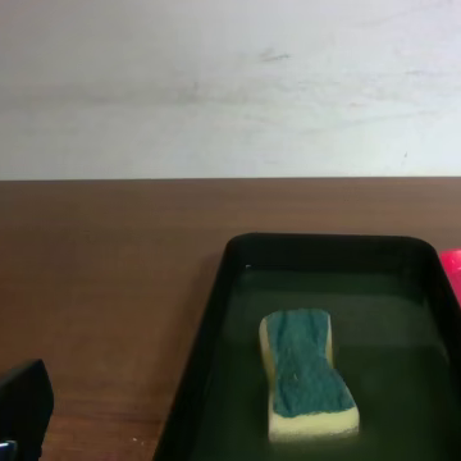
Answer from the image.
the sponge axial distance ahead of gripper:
10 cm
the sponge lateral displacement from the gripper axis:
3 cm to the right
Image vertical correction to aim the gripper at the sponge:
down
